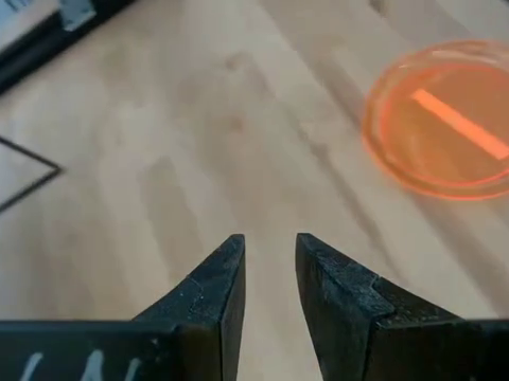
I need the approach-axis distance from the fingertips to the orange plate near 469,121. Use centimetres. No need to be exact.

Around 21 centimetres to go.

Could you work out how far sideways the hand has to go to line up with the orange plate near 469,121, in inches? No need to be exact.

It's 7 inches right.

